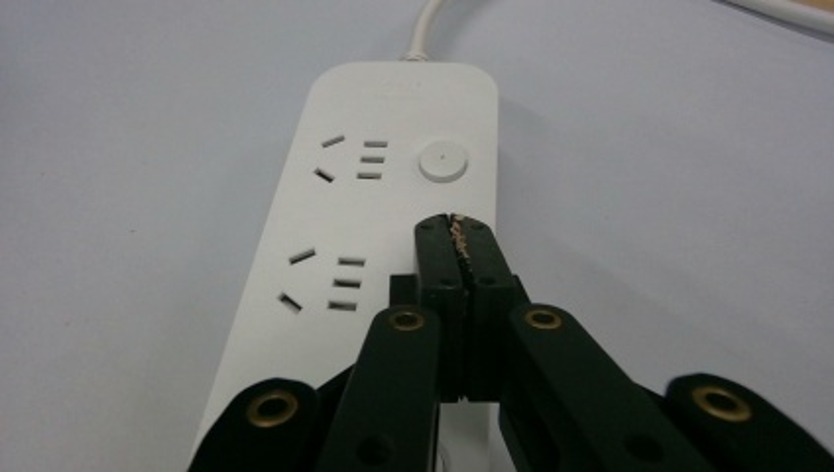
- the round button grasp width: 14 millimetres
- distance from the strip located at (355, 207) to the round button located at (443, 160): 30 millimetres
